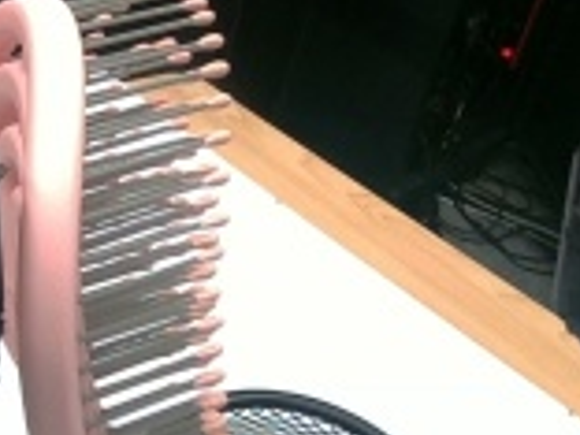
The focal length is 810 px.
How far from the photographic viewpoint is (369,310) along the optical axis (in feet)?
1.462

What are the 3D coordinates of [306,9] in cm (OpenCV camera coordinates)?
(3.3, -42.5, 162.8)

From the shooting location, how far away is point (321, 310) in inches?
17.14

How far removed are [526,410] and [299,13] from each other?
51.69 inches

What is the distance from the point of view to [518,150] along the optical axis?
2.099m

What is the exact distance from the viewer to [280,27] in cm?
160.5

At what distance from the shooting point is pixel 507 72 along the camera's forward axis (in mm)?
1980

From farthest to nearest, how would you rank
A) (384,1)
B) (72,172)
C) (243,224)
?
(384,1) > (243,224) > (72,172)

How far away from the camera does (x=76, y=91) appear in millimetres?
94

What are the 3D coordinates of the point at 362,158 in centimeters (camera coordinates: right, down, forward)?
(14.9, -12.7, 171.9)

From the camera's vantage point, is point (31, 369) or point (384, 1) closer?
point (31, 369)

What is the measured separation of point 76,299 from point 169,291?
36 mm

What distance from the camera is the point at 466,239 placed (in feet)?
6.087

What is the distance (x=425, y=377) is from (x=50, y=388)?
34.2cm

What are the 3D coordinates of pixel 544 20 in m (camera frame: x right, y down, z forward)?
(0.603, -0.472, 1.951)

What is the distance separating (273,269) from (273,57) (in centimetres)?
123.9

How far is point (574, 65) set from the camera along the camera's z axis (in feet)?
6.210

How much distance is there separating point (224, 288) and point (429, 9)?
120.9 centimetres

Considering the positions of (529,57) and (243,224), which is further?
(529,57)

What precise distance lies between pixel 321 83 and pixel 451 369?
1.313m

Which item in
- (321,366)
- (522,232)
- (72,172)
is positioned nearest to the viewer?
(72,172)

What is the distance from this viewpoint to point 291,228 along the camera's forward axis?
0.490m

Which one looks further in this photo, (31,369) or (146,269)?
(146,269)
